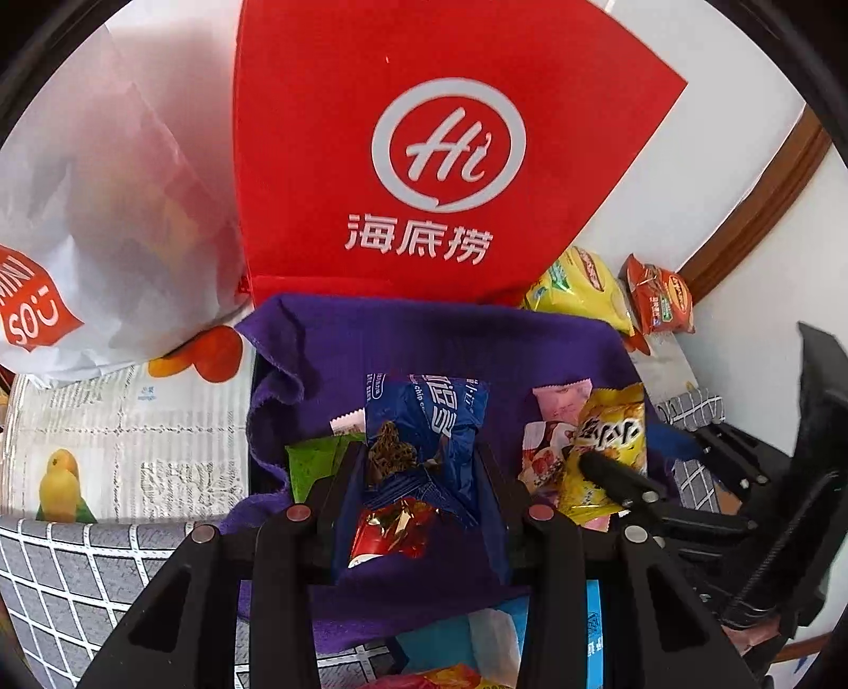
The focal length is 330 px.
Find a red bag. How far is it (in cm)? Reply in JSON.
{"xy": [422, 149], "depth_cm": 14.0}
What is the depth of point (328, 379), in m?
0.221
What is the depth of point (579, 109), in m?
0.116
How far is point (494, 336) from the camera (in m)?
0.272
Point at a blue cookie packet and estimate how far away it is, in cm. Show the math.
Location: (437, 415)
Edges: (417, 499), (428, 375)
Span in the image = √((428 - 417)² + (499 - 375)²) = 124 px
Physical span ≈ 4.7 cm
Distance = focal length · physical span / span in the image = 330 · 4.7 / 124 = 12.5 cm
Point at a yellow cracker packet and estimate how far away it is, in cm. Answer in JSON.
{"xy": [614, 415], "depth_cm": 15.9}
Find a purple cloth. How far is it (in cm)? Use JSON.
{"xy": [319, 345], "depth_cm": 22.9}
